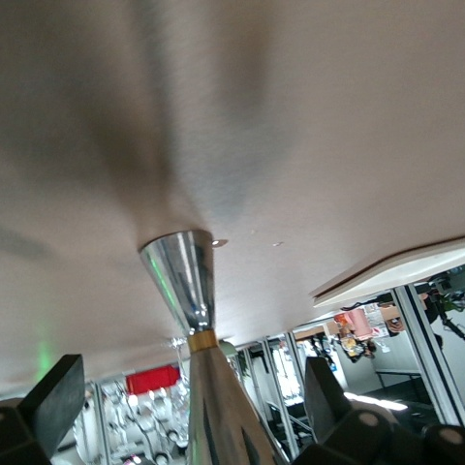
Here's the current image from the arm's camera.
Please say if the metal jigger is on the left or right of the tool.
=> right
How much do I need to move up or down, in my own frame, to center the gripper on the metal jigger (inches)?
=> 0.8 in down
